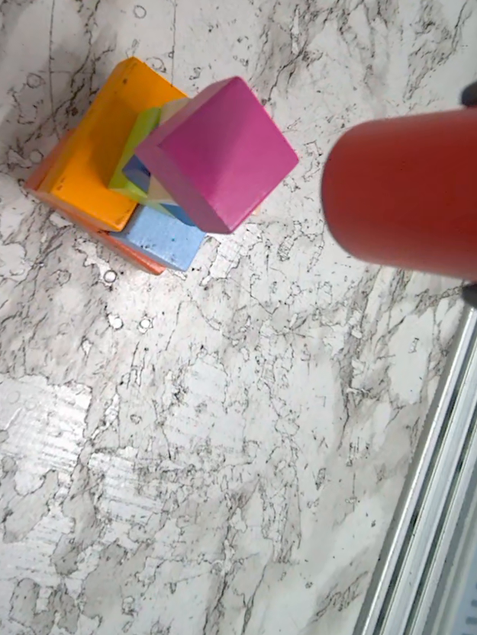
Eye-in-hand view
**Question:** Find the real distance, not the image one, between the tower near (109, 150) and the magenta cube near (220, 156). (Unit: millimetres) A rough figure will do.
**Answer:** roughly 60 millimetres

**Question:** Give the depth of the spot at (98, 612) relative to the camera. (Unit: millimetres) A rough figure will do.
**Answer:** roughly 245 millimetres

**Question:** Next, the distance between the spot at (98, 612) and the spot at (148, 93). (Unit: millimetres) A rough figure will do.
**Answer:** roughly 213 millimetres

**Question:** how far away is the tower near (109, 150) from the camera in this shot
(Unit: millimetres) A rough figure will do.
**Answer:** roughly 167 millimetres

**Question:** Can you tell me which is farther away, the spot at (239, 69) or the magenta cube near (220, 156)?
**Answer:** the spot at (239, 69)

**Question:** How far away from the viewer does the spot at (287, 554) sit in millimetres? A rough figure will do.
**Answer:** roughly 305 millimetres

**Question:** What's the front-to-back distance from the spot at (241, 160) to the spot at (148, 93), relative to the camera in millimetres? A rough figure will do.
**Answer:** roughly 43 millimetres

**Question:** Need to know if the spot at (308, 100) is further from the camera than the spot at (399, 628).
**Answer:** no

